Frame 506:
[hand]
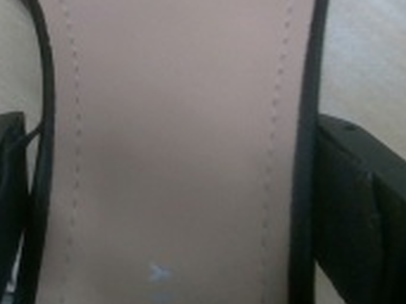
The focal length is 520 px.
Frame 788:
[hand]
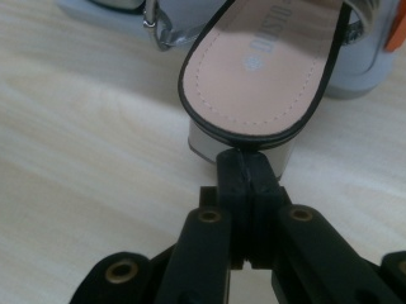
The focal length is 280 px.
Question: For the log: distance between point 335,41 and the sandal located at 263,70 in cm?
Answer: 3.7

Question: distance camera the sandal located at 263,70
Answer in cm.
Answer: 10.4

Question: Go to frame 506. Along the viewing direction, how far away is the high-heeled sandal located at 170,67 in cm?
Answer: 8.3

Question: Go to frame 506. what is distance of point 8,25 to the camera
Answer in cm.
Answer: 11.6

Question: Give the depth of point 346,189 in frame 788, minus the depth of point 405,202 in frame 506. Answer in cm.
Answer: 8.6

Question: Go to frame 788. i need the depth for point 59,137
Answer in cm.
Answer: 19.6

